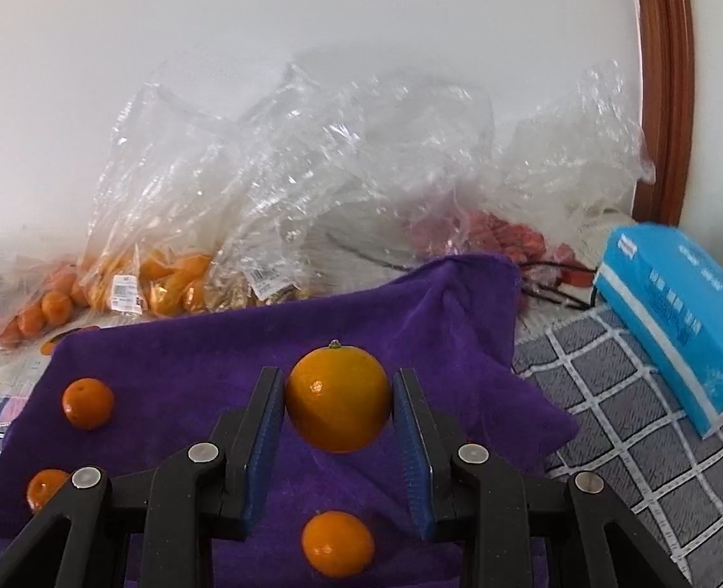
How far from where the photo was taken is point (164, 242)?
0.338 meters

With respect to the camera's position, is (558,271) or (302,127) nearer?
(302,127)

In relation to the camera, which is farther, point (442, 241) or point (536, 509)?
point (442, 241)

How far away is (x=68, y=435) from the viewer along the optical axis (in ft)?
0.726

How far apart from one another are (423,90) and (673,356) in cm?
22.6

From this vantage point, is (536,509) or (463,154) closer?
(536,509)

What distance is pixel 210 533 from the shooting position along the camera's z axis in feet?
0.200

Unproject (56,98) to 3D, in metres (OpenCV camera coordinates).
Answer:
(-0.351, -0.225, 0.310)

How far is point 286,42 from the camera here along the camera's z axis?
1.063ft

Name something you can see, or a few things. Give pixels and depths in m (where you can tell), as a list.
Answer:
- smooth yellow-orange fruit (338, 398): 0.106 m
- blue tissue pack (688, 317)

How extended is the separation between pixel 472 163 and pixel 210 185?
0.234 m

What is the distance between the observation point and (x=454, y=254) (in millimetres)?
289

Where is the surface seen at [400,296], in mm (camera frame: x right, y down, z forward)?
(28, 2, 279)

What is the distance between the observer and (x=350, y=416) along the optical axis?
0.106m

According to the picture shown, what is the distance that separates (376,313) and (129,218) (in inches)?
10.22

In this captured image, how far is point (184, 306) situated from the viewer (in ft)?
1.094

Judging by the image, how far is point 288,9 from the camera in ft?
1.000

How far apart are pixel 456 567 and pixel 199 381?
0.213 metres
